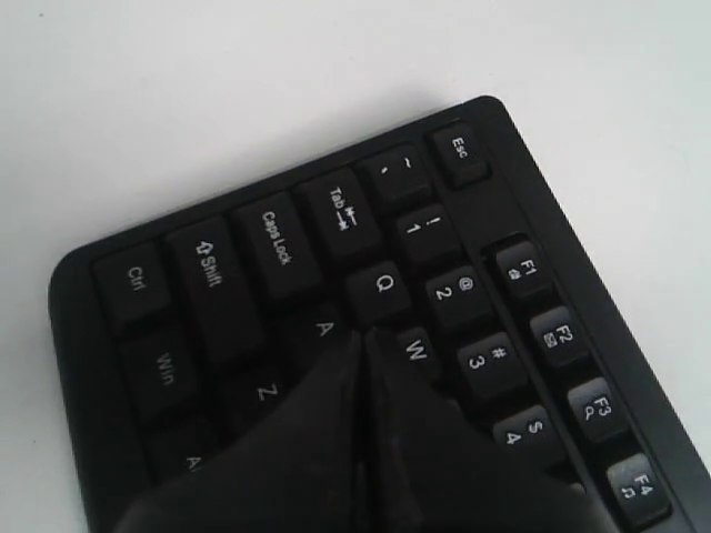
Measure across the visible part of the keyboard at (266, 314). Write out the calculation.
Physical span ≈ 14.8 cm
Edge pixels: (50, 314), (619, 314)
Span in the image = 619 - 50 = 569 px
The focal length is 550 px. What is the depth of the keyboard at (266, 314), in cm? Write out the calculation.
Depth = focal length · physical span / span in the image = 550 · 14.8 / 569 = 14.3 cm
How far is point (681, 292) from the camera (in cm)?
16.6
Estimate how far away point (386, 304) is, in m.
0.141
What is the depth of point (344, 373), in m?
0.093
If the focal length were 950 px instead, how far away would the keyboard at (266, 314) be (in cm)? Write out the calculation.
Depth = focal length · physical span / span in the image = 950 · 14.8 / 569 = 24.7 cm
